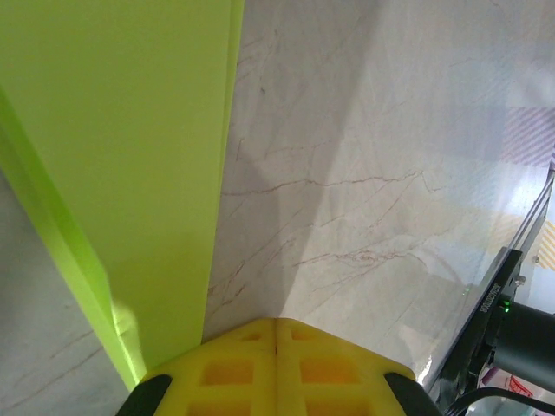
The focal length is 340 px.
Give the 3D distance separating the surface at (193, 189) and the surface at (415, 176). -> approx 108 mm
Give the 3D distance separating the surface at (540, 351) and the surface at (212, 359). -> approx 319 mm
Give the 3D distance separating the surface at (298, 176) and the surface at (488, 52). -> approx 155 mm
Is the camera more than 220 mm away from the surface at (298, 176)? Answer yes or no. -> No.
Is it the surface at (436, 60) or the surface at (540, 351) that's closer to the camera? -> Closer: the surface at (436, 60)
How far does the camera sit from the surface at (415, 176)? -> Depth: 144 mm.
